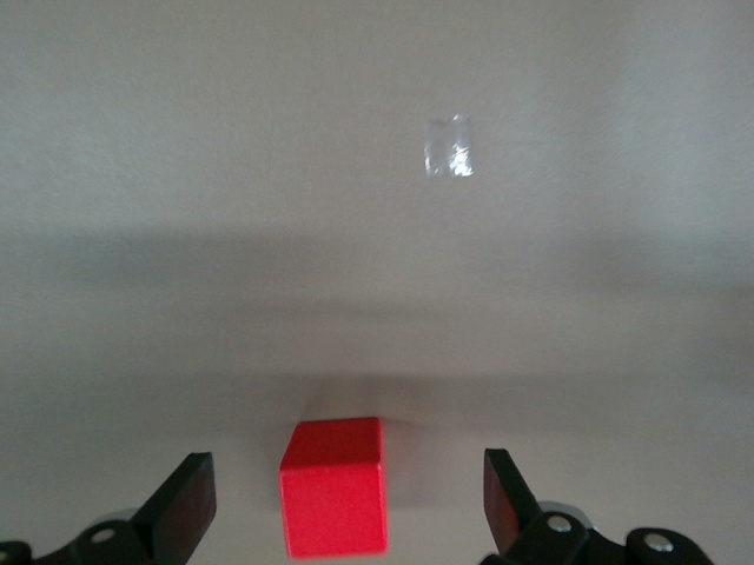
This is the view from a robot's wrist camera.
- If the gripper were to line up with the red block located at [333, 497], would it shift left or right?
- left
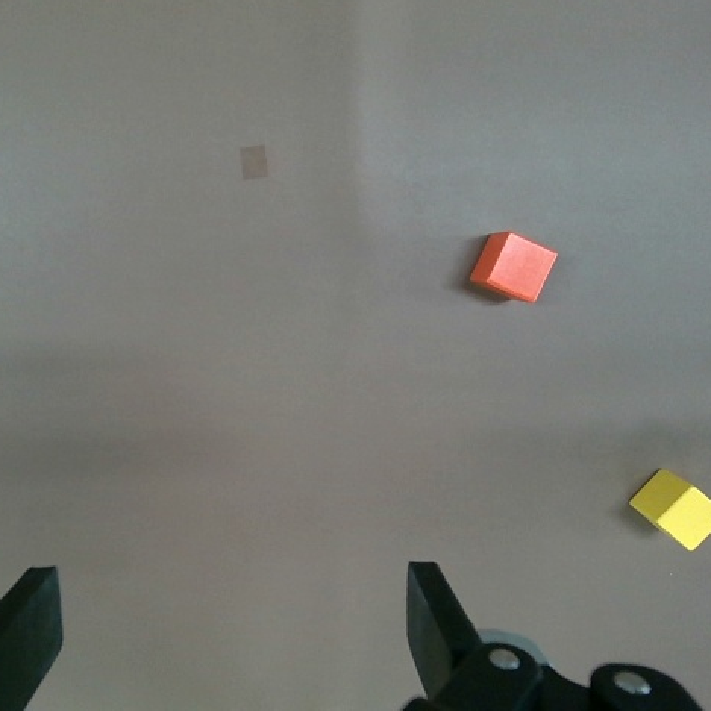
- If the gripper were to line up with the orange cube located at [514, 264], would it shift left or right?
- right
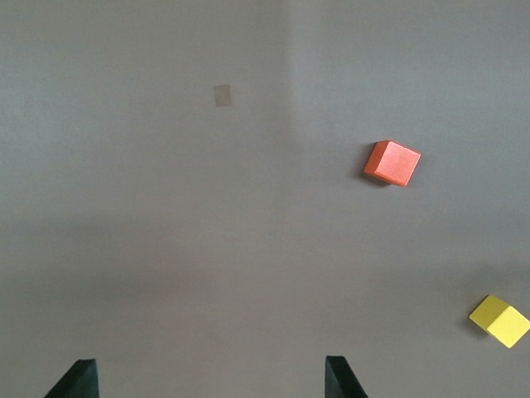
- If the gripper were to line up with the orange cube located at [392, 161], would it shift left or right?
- right
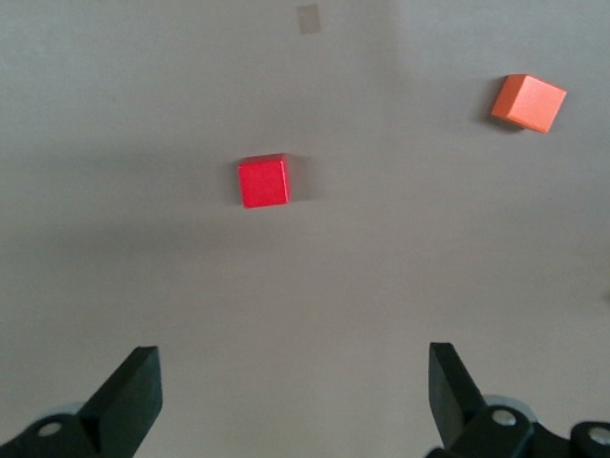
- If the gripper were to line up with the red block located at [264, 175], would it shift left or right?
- left
